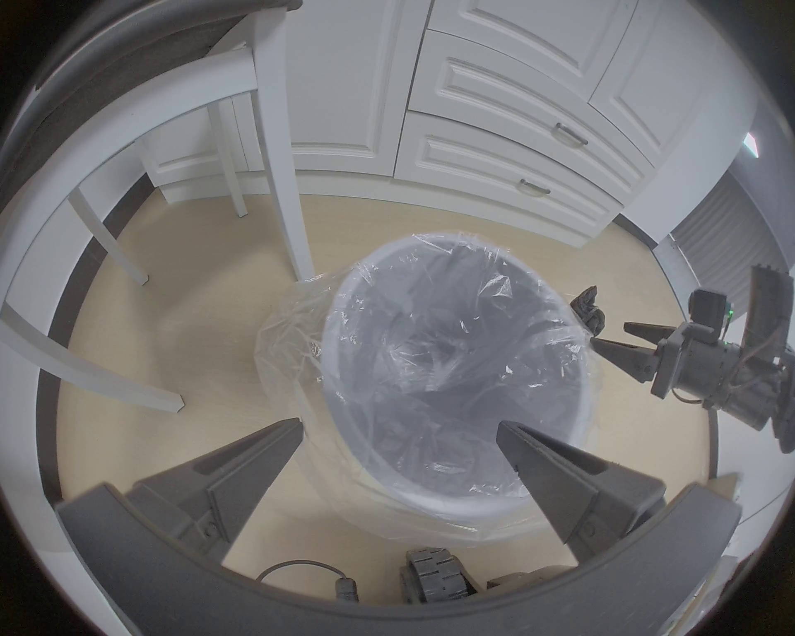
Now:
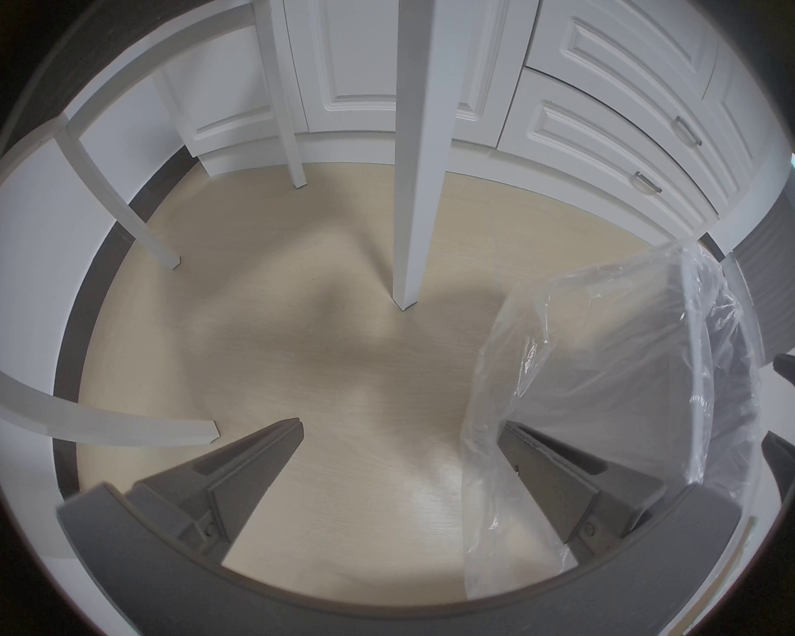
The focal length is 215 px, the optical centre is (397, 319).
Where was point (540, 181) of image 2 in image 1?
[435, 198]
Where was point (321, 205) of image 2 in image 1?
[258, 232]
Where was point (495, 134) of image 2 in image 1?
[390, 166]
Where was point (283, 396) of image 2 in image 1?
[231, 370]
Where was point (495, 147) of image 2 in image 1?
[392, 176]
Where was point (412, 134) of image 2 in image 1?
[281, 208]
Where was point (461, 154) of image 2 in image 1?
[367, 183]
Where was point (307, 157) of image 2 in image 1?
[247, 190]
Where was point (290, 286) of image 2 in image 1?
[235, 294]
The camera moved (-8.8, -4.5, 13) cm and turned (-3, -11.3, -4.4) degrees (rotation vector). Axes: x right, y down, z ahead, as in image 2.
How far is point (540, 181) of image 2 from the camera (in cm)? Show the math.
In image 1: (435, 198)
Lens distortion: too large to triangulate
Depth by eye ~ 39.4 cm
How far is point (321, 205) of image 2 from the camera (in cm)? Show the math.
In image 1: (258, 232)
Lens distortion: too large to triangulate
Depth by eye ~ 37.8 cm
